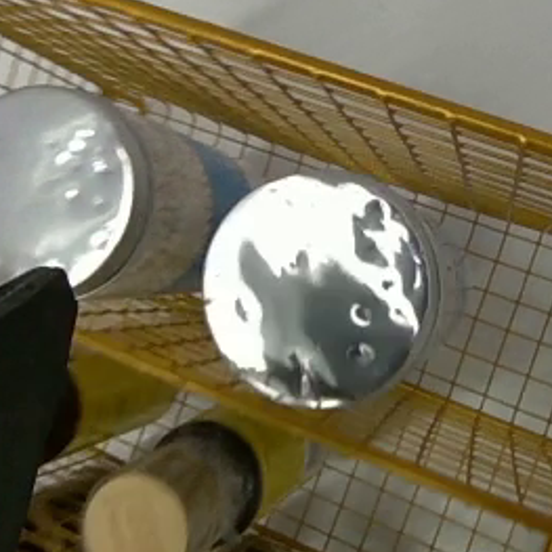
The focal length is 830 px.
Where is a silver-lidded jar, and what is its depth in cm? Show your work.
Pixel: (332, 288)
Edges: (235, 368), (413, 205)
Span in pixels = √((413 - 235)² + (368 - 205)²) = 241 px
Real span ≈ 5.7 cm
Distance from the camera = focal length · real span / span in pixels = 830 · 5.7 / 241 = 19.6 cm
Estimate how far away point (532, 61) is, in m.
0.378
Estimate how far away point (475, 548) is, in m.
0.349
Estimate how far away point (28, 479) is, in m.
0.128
